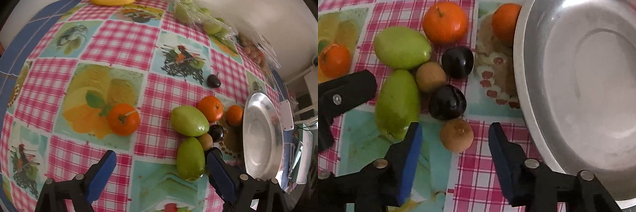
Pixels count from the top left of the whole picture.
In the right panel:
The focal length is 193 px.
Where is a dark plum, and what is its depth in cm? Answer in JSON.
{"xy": [447, 103], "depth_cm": 14.1}
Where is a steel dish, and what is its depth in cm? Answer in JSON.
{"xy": [608, 82], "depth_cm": 14.4}
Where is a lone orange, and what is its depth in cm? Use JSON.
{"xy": [335, 60], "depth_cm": 16.9}
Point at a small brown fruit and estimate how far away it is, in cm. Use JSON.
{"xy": [457, 134], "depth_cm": 13.5}
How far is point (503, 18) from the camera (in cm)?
14.8
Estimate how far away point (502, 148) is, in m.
0.090
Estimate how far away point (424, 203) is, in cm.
13.9
